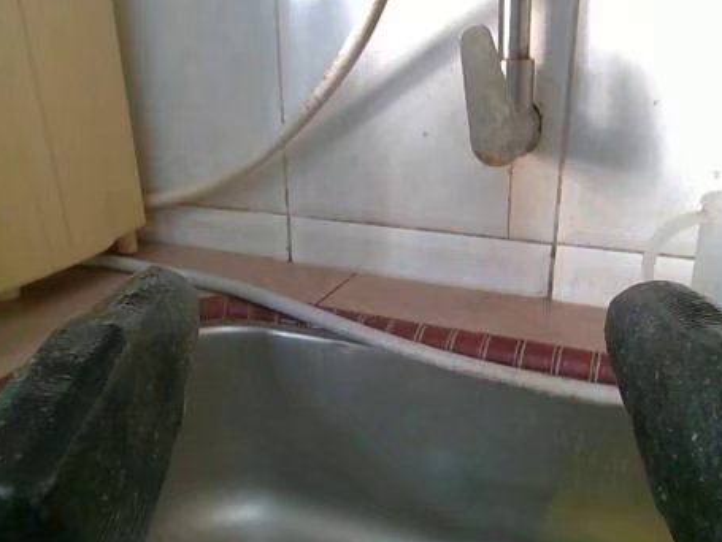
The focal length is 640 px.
[INFO] the surface at (470, 500) distance from lens: 373 millimetres
[INFO] the surface at (280, 37) to the surface at (170, 428) dist: 389 millimetres
[INFO] farther one between the surface at (170, 428) and the surface at (289, 442): The surface at (289, 442)
